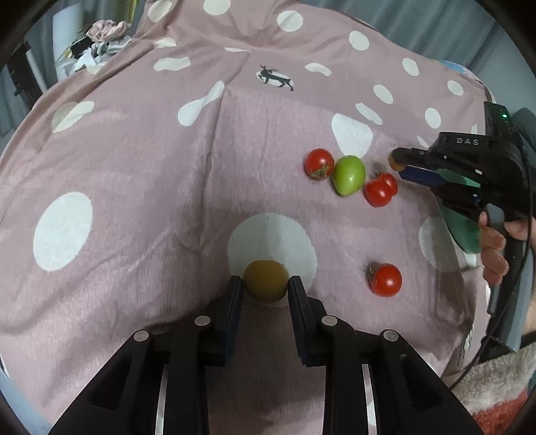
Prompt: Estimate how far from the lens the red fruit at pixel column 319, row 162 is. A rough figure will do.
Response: It's roughly 0.17 m from the lens.

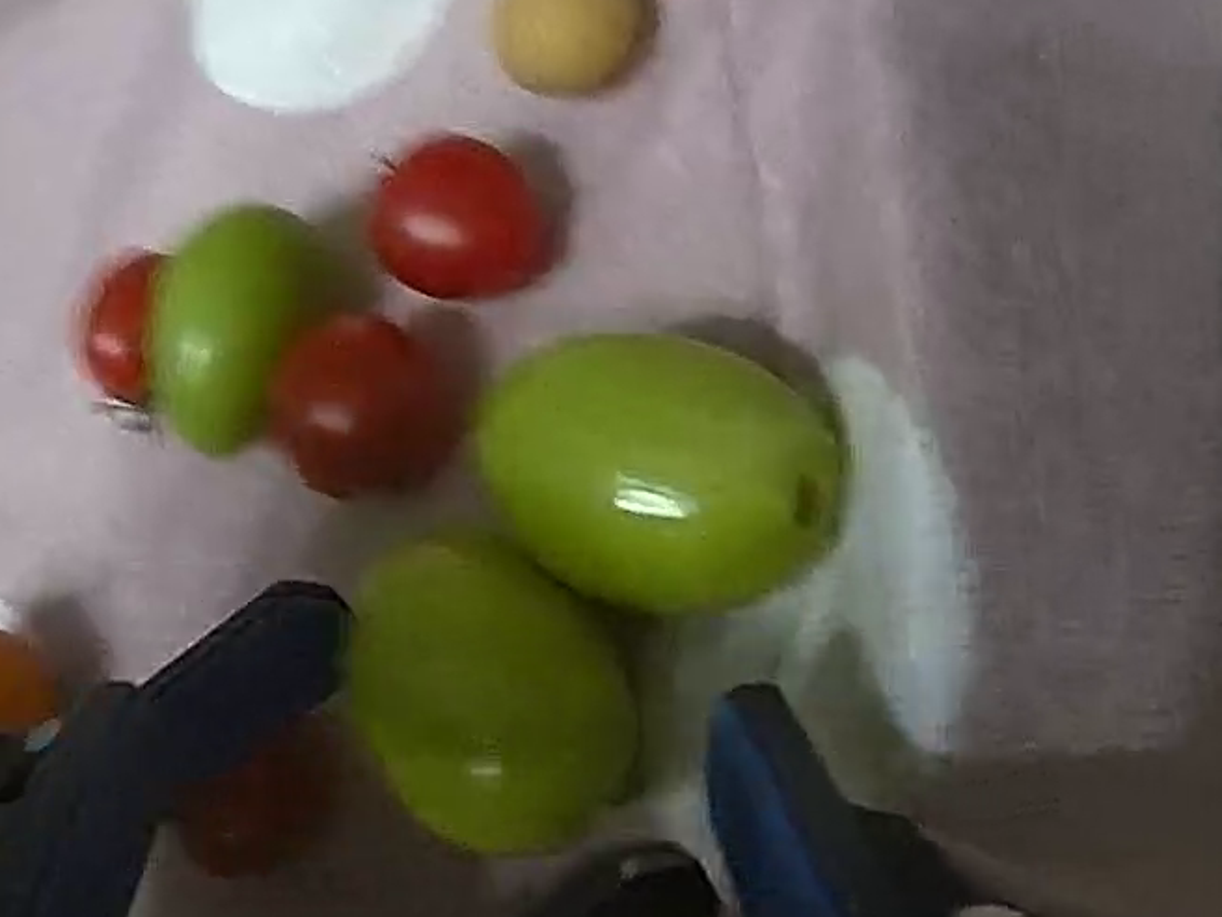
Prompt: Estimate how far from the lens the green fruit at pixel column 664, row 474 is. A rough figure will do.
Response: It's roughly 0.13 m from the lens.

